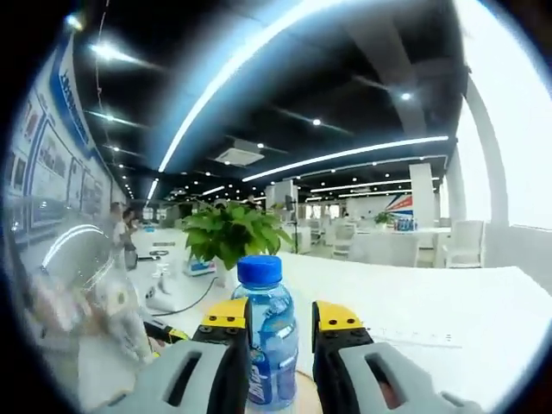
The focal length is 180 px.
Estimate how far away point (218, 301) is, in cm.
50.2
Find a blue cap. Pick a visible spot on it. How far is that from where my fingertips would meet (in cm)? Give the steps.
Where the fingertips would meet: pixel (298, 286), depth ~ 12.8 cm
Blue cap: pixel (255, 269), depth ~ 14.1 cm
Ahead = object depth - fingertip depth = 14.1 - 12.8 = 1.3 cm
Right of the fingertips ~ -3.4 cm
Down from the fingertips ~ -0.9 cm
Straight-line distance = sqrt(ahead**2 + right**2 + down**2) = sqrt(1.3**2 + (-3.4)**2 + (-0.9)**2) = 3.7 cm
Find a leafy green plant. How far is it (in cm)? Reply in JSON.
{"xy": [235, 232], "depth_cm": 55.4}
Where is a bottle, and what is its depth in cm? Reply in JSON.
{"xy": [274, 335], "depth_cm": 13.0}
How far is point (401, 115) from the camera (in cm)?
238.5
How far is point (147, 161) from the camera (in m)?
3.765
